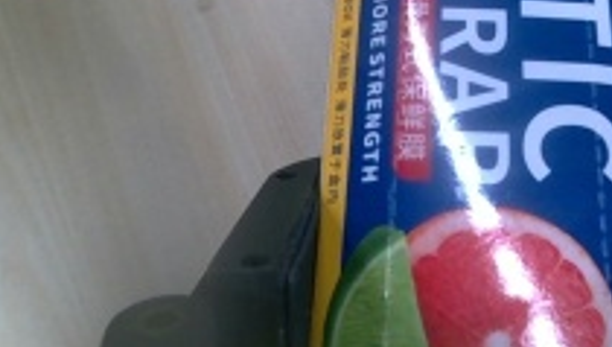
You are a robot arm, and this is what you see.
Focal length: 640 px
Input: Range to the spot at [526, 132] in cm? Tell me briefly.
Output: Roughly 7.2 centimetres from the viewpoint.
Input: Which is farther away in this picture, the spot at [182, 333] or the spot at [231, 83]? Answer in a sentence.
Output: I think the spot at [231, 83].
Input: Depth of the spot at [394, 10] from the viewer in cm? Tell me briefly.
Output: Close to 8.1 centimetres.
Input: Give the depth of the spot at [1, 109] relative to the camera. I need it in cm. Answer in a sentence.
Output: That's 22.3 centimetres.
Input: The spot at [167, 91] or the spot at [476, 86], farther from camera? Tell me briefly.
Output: Looks like the spot at [167, 91].
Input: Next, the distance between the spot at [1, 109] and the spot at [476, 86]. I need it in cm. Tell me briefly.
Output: Approximately 18.8 centimetres.
